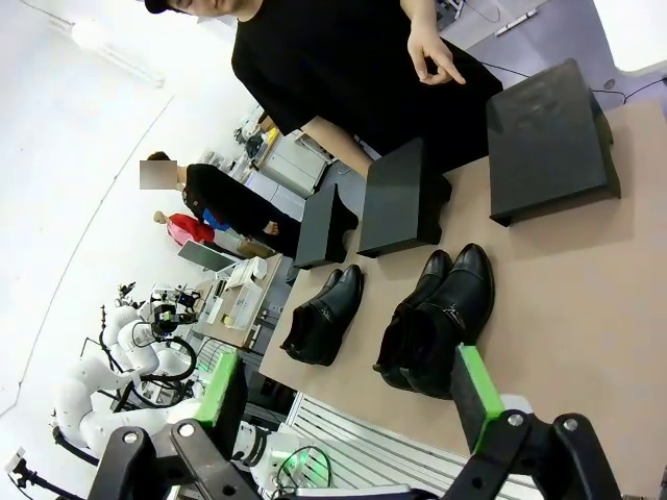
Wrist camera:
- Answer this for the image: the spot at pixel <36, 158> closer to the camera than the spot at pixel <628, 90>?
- No
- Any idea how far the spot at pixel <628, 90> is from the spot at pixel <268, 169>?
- 3.83 metres
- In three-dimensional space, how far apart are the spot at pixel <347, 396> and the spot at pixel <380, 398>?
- 0.11 metres
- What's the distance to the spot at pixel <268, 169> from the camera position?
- 4.41 metres
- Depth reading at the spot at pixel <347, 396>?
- 0.77 metres
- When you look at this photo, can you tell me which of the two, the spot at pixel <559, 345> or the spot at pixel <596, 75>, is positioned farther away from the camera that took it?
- The spot at pixel <596, 75>
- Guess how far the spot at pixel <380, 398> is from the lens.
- 0.68 metres
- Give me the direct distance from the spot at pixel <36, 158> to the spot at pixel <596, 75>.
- 6.26 metres
